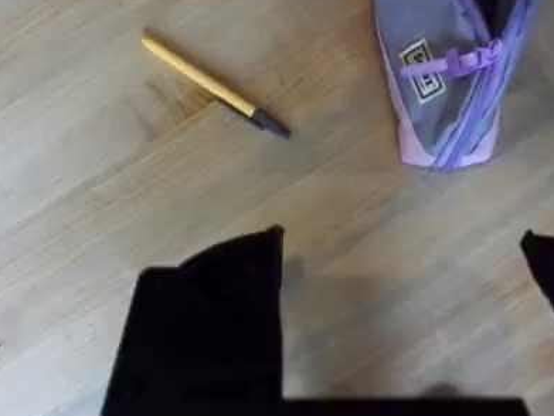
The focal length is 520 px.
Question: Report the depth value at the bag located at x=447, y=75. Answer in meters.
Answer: The bag located at x=447, y=75 lies at roughly 0.348 meters from the camera.

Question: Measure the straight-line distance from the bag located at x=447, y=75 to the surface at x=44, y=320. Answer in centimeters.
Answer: Taking depth into account, the bag located at x=447, y=75 and the surface at x=44, y=320 are 34.4 centimeters apart.

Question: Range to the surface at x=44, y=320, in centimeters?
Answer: The surface at x=44, y=320 is at a depth of 39.6 centimeters.

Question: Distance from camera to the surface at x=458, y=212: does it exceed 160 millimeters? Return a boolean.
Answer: true

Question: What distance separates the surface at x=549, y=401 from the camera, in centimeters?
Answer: The range from the camera to the surface at x=549, y=401 is 36.7 centimeters.

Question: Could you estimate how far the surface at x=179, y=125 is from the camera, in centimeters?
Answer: In camera coordinates, the surface at x=179, y=125 has a depth of 42.0 centimeters.

